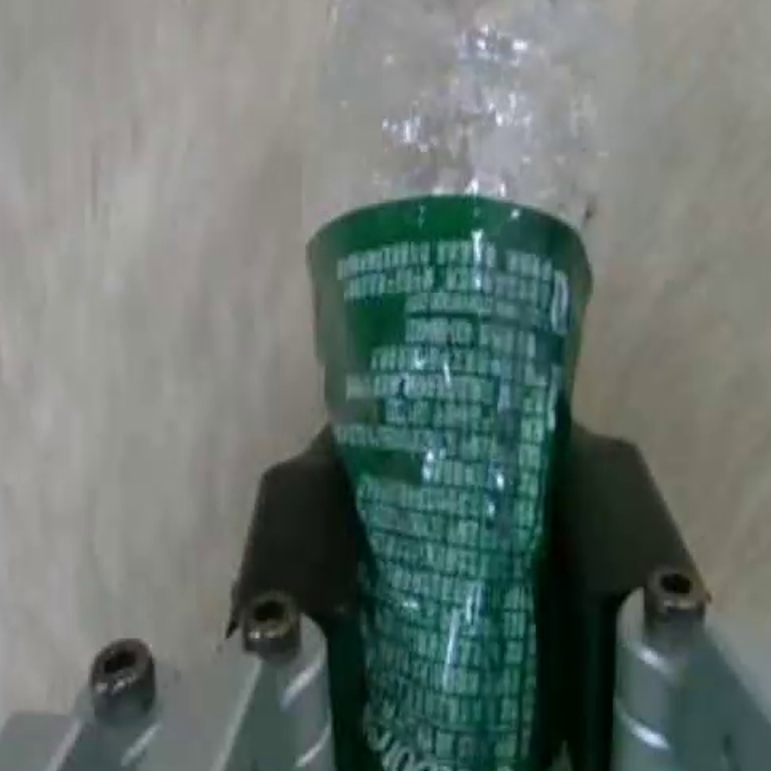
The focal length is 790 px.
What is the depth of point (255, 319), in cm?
17.8
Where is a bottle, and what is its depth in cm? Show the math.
Location: (455, 167)
Edges: (324, 380), (570, 389)
Size in pixels = √((570 - 324)² + (389 - 380)²) = 246 px
Actual size ≈ 3.5 cm
Distance from the camera = focal length × actual size / size in pixels = 790 × 3.5 / 246 = 11.2 cm
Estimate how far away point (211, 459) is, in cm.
17.6
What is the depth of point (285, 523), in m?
0.108
